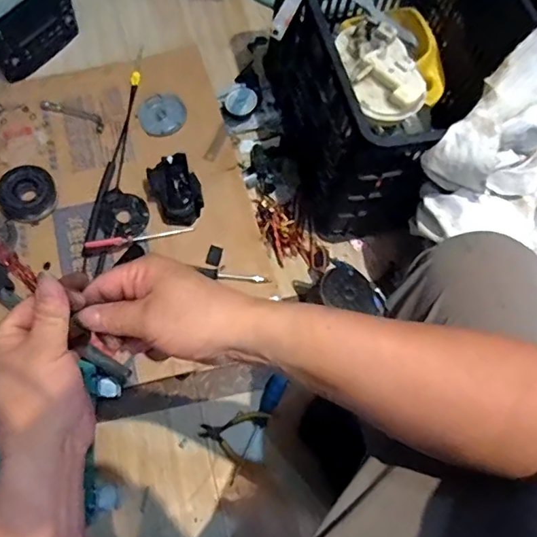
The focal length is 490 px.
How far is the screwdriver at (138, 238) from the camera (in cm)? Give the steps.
Opposite edges: (83, 247), (194, 230)
Actual span across the view ~ 20.2 cm
Span in pixels = sqrt((194 - 83)**2 + (247 - 230)**2) = 112 px
Distance from the camera = focal length * actual span / span in pixels = 490 * 20.2 / 112 = 88.4 cm
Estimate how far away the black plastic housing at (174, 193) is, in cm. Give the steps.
Opposite edges: (161, 158), (194, 223)
Actual span across the view ~ 13.3 cm
Span in pixels = sqrt((194 - 161)**2 + (223 - 158)**2) = 73 px
Distance from the camera = focal length * actual span / span in pixels = 490 * 13.3 / 73 = 89.3 cm
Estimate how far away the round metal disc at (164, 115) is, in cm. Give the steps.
Opposite edges: (136, 115), (187, 115)
Actual span across the view ~ 10.3 cm
Span in pixels = 187 - 136 = 51 px
Distance from the camera = focal length * actual span / span in pixels = 490 * 10.3 / 51 = 99.0 cm
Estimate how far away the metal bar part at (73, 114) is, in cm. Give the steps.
Opposite edges: (41, 102), (104, 128)
Actual span across the view ~ 13.9 cm
Span in pixels = sqrt((104 - 41)**2 + (128 - 102)**2) = 68 px
Distance from the camera = focal length * actual span / span in pixels = 490 * 13.9 / 68 = 100.2 cm
